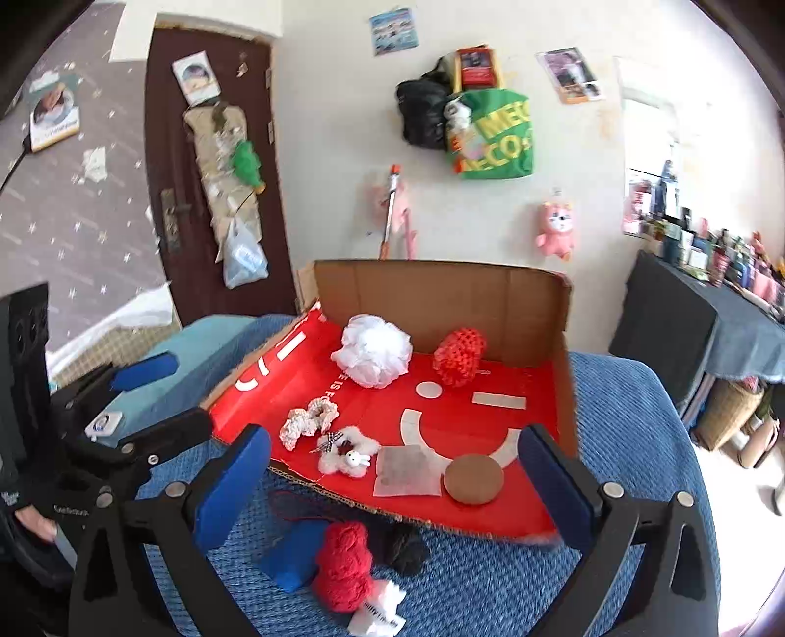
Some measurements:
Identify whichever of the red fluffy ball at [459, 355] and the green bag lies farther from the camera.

the green bag

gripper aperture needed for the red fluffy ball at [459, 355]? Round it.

5 centimeters

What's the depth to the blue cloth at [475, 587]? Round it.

16 centimeters

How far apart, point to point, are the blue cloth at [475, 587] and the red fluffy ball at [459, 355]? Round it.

25 centimeters

